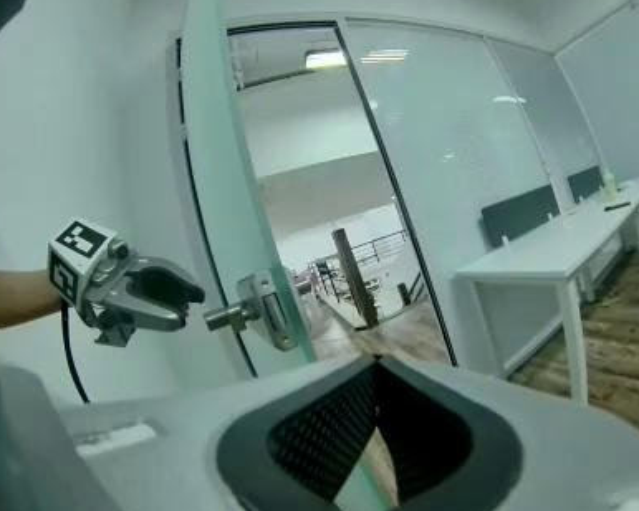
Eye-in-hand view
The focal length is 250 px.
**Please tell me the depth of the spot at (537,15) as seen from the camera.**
I'd estimate 1252 millimeters.

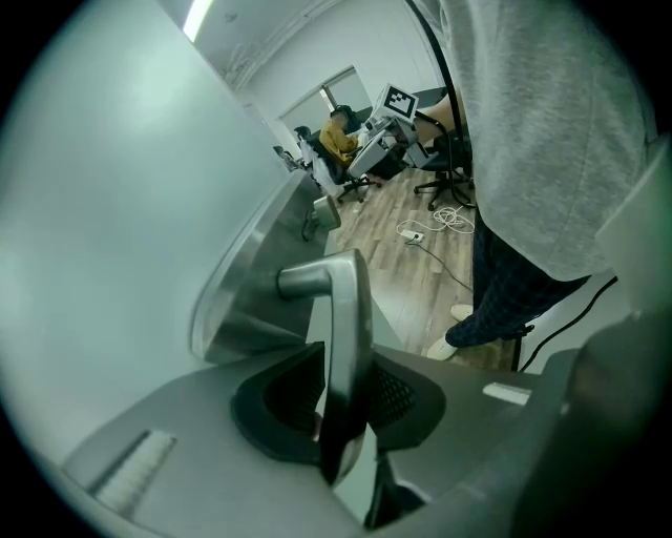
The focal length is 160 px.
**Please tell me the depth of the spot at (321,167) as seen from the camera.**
I'd estimate 1737 millimeters.

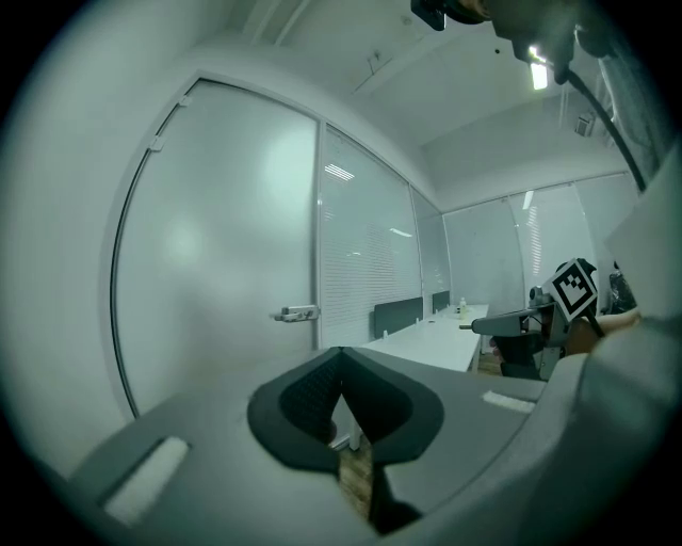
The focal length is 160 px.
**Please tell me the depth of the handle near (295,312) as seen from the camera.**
I'd estimate 680 millimeters.

